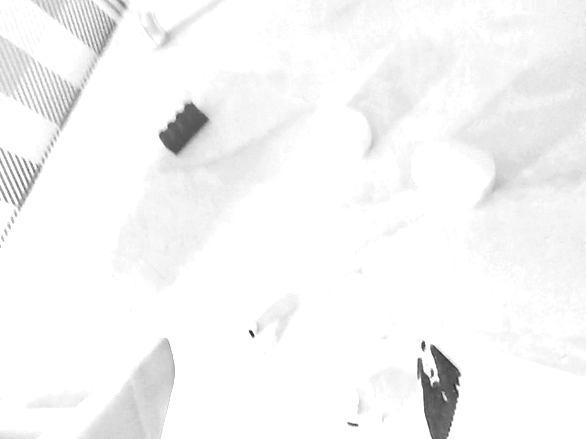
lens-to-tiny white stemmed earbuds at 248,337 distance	30.3 centimetres
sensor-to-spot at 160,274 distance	39.9 centimetres
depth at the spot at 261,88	43.1 centimetres
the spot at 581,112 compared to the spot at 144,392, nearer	the spot at 144,392
